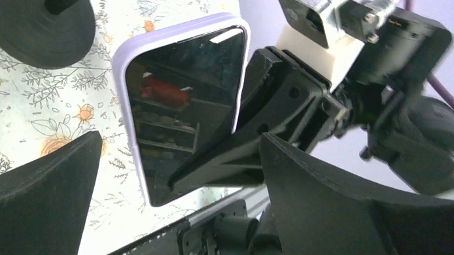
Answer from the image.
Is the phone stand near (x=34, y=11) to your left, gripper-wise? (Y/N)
Y.
